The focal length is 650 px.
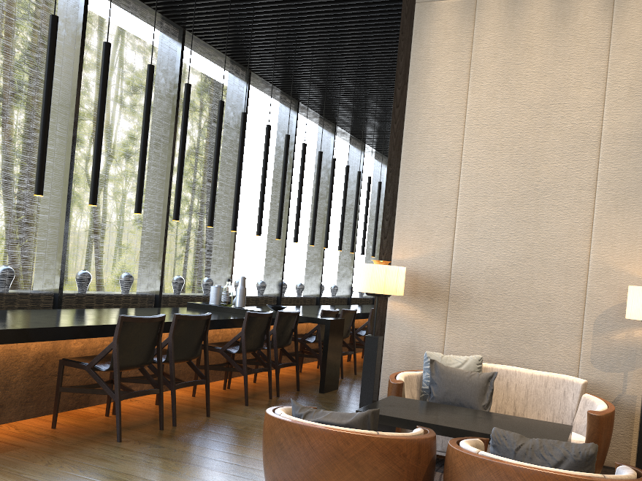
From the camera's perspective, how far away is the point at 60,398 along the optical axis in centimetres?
482

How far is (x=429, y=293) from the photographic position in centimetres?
488

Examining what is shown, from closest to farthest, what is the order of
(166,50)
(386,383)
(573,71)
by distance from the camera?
1. (573,71)
2. (386,383)
3. (166,50)

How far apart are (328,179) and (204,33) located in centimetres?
441

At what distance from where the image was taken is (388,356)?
4.97m

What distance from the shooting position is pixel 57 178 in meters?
6.31

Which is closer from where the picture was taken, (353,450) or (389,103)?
(353,450)

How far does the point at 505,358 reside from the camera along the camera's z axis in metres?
4.60

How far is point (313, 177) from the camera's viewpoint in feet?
39.3

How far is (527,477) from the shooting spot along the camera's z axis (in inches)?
86.8

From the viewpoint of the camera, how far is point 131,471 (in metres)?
3.61

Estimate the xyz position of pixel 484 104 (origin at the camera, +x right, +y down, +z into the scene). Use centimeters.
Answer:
(121, -101, 483)

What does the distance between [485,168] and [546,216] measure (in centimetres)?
57

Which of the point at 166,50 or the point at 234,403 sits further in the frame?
the point at 166,50

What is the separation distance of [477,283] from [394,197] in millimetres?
933

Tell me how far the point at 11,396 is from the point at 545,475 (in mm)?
3680

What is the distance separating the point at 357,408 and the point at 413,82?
293 centimetres

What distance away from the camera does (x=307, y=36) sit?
25.3ft

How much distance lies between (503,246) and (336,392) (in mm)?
2764

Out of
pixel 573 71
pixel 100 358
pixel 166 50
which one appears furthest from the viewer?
pixel 166 50

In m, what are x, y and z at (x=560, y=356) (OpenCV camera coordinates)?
(1.68, 0.81, 4.44)

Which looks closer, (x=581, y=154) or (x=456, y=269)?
(x=581, y=154)

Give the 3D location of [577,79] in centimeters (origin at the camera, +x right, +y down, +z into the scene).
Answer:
(180, -113, 457)
